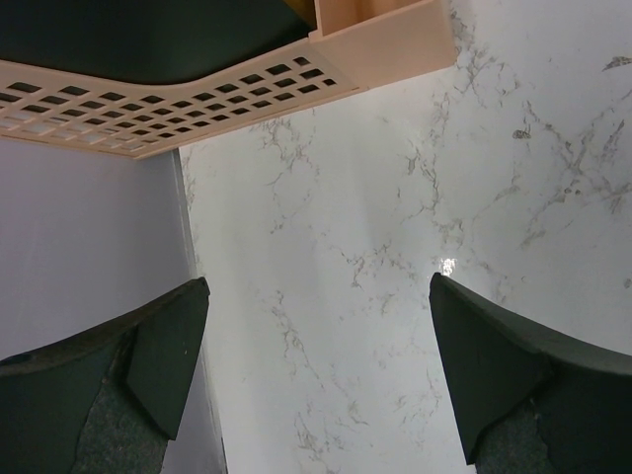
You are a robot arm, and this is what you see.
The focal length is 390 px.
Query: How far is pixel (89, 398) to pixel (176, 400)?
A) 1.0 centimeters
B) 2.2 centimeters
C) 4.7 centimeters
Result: C
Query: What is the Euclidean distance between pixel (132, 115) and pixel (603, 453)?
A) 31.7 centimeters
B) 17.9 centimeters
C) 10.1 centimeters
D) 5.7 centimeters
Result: A
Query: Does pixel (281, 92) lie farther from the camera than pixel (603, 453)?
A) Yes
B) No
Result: A
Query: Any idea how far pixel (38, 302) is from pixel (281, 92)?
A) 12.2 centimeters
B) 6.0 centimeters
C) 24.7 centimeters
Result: C
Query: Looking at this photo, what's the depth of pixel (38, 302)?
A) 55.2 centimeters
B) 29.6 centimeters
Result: B
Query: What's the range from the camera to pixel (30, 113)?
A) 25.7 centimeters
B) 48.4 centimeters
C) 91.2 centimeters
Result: A
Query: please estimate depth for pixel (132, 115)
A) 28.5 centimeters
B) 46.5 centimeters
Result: A
